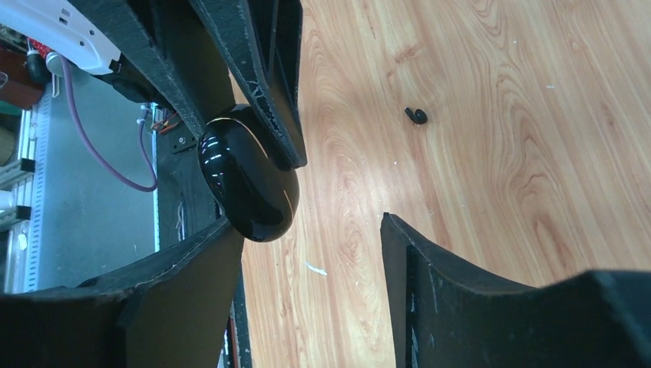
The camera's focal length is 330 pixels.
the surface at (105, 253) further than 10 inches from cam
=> Yes
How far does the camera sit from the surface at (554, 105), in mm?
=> 332 millimetres
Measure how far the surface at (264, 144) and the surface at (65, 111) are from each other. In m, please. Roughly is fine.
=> 0.84 metres
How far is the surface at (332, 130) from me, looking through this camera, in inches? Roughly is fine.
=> 17 inches
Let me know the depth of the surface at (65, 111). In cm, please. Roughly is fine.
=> 73 centimetres
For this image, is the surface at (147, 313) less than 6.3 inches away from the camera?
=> Yes
